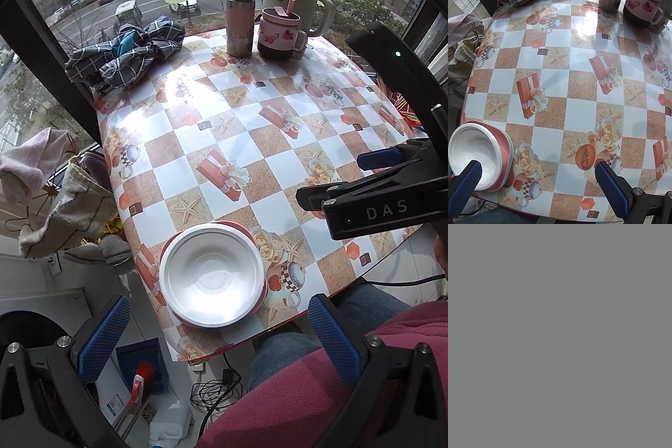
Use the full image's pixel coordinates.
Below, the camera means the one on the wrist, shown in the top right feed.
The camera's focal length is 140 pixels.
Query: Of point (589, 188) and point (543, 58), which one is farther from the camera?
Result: point (543, 58)
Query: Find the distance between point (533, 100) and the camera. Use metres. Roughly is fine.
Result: 0.29
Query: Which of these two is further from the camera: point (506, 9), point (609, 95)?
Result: point (506, 9)
